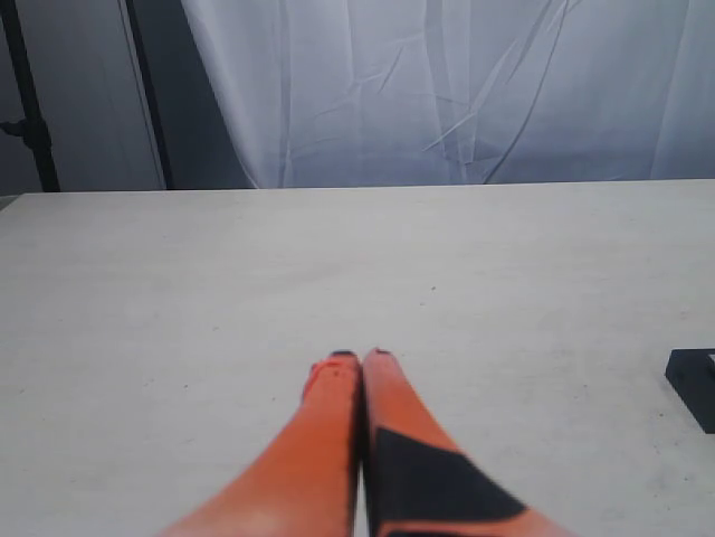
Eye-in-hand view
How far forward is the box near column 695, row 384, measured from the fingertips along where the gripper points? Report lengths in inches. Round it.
The box near column 695, row 384 is 8in ahead.

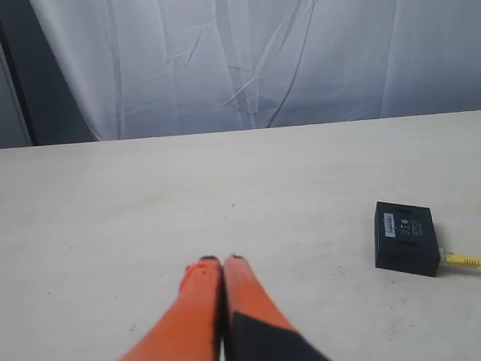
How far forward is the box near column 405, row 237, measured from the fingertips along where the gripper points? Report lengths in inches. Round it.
The box near column 405, row 237 is 10in ahead.

